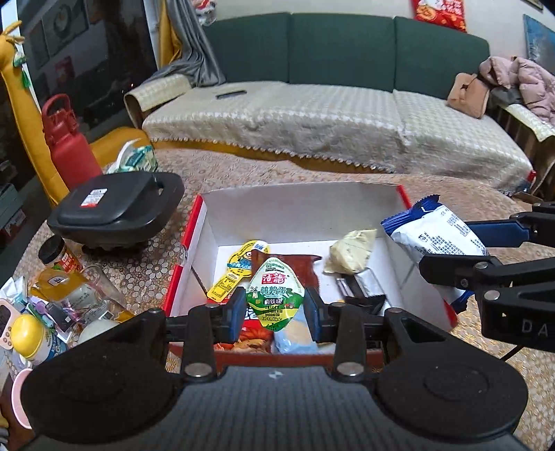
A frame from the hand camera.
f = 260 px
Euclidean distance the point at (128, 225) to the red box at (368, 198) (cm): 34
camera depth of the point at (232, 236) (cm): 40
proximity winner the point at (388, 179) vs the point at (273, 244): point at (273, 244)
